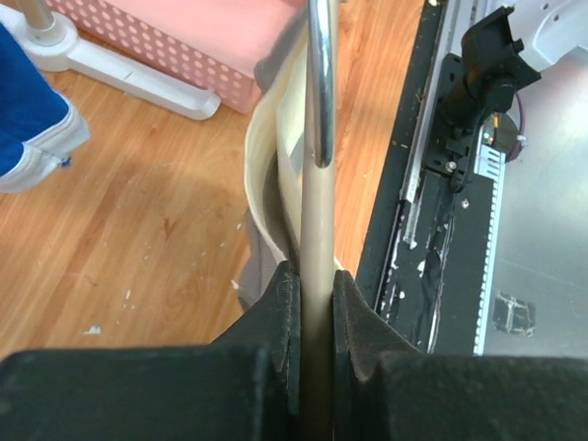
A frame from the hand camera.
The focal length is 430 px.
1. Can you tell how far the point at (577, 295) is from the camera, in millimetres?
About 516 millimetres
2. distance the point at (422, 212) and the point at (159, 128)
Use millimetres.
About 319 millimetres
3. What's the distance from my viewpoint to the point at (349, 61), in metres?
About 0.566 metres
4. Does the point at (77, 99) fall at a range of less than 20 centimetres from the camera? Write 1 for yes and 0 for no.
0
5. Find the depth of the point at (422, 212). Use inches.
About 20.1 inches
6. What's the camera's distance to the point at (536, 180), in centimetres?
About 56.6 centimetres
